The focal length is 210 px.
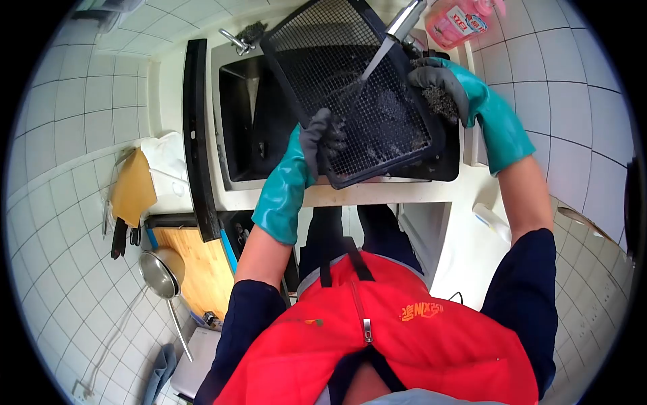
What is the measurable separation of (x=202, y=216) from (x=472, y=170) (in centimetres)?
78.0

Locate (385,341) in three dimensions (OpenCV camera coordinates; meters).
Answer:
(0.067, 0.143, 0.184)

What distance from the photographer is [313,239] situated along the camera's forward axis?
0.818 meters

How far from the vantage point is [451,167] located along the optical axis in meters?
0.403

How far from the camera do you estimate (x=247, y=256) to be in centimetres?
35.5

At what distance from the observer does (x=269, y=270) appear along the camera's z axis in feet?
1.165

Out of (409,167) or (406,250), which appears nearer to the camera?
(409,167)

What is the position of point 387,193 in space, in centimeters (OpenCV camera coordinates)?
(17.0, -4.2, 53.5)

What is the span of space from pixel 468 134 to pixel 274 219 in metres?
0.534

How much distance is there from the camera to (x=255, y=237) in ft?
1.216

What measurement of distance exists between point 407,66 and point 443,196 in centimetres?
38.2

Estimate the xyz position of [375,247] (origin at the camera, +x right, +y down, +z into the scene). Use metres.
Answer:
(0.176, 0.129, 0.690)

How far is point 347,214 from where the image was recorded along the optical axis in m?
1.373

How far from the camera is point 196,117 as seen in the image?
436 millimetres

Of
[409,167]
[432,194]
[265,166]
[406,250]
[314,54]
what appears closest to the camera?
[314,54]

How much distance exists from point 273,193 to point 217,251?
32.8cm

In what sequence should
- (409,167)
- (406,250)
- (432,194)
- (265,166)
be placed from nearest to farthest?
(409,167) < (432,194) < (265,166) < (406,250)

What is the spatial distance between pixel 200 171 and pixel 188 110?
0.180 meters

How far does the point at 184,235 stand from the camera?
0.557m

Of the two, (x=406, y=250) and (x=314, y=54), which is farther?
(x=406, y=250)

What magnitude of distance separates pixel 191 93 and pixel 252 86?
232mm

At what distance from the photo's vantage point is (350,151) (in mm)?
418
